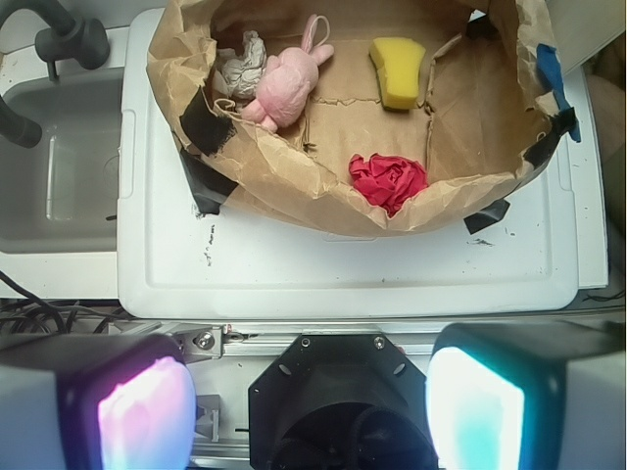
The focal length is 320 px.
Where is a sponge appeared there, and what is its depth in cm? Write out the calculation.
Pixel: (397, 58)
Edges: (397, 37), (397, 109)
Size in the image = 109 - 37 = 72 px
Real size ≈ 5.9 cm
Depth = focal length × real size / size in the image = 320 × 5.9 / 72 = 26.2 cm
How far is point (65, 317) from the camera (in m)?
0.294
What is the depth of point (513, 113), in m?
0.257
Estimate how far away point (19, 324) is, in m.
0.296
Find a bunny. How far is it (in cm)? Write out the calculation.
Pixel: (288, 80)
Edges: (267, 59), (315, 84)
Size in the image = √((315 - 267)² + (84 - 59)²) = 54 px
Real size ≈ 4.2 cm
Depth = focal length × real size / size in the image = 320 × 4.2 / 54 = 24.9 cm
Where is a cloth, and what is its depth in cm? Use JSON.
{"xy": [388, 180], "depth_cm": 23.8}
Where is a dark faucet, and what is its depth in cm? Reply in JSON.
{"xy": [71, 38], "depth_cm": 27.3}
